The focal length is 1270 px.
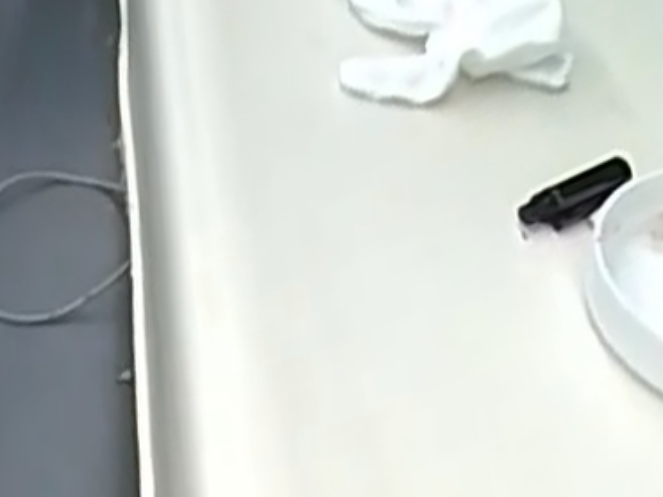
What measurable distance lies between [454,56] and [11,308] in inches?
41.28

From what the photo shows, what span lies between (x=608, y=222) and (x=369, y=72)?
0.119 metres

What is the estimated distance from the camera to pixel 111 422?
1324 mm

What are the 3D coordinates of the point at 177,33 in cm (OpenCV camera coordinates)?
(-7.3, -10.2, 59.6)

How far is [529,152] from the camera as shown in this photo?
18.00 inches

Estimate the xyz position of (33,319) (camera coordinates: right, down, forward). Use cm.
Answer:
(-34.7, 8.2, 145.1)

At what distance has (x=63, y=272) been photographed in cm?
148.1

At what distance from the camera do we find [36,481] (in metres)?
1.292

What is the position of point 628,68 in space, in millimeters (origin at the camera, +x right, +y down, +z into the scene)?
(148, -90, 652)

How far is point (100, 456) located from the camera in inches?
50.50

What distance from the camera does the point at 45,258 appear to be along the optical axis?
1.523 metres

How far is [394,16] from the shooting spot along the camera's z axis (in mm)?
550

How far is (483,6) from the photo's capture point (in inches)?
20.34

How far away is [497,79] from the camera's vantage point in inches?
19.96

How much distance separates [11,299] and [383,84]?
3.433 feet

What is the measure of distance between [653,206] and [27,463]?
3.275ft

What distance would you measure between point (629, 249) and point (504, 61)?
0.341ft

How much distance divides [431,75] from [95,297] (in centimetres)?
102.4
